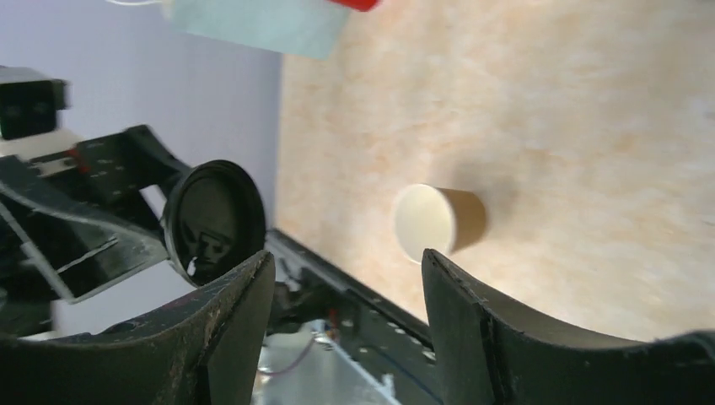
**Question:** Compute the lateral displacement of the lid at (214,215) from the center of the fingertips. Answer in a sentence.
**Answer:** To line the gripper up with the lid at (214,215), it needs to move 9.5 cm to the left.

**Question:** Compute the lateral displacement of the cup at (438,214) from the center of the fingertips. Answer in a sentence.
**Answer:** To line the gripper up with the cup at (438,214), it needs to move 8.7 cm to the right.

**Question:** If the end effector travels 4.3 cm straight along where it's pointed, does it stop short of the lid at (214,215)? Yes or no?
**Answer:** Yes

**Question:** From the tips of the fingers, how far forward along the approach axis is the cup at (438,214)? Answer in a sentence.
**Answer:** The forward distance from the fingertips along the gripper's pointing direction to the cup at (438,214) is 15.4 cm.

